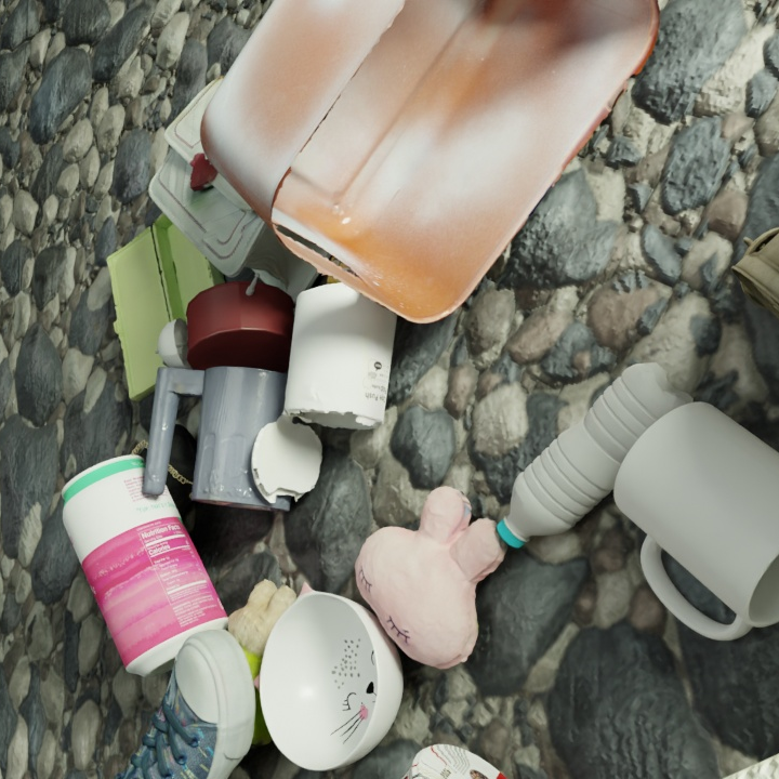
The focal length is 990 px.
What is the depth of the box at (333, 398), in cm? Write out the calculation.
Opposite edges: (357, 291), (295, 501)
Physical size: about 16.3 cm
Size in the image = sqrt((357 - 295)^2 + (501 - 291)^2) = 219 px
Depth = focal length * physical size / size in the image = 990 * 16.3 / 219 = 73.7 cm
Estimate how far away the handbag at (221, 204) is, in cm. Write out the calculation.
Opposite edges: (195, 97), (295, 298)
Physical size: about 19.4 cm
Size in the image = sqrt((295 - 195)^2 + (298 - 97)^2) = 225 px
Depth = focal length * physical size / size in the image = 990 * 19.4 / 225 = 85.4 cm
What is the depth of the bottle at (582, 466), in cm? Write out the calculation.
Opposite edges: (502, 540), (667, 378)
Physical size: about 13.6 cm
Size in the image = sqrt((667 - 502)^2 + (540 - 378)^2) = 231 px
Depth = focal length * physical size / size in the image = 990 * 13.6 / 231 = 58.3 cm
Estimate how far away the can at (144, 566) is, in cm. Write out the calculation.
Opposite edges: (91, 466), (175, 657)
Physical size: about 17.0 cm
Size in the image = sqrt((175 - 91)^2 + (657 - 466)^2) = 209 px
Depth = focal length * physical size / size in the image = 990 * 17.0 / 209 = 80.5 cm
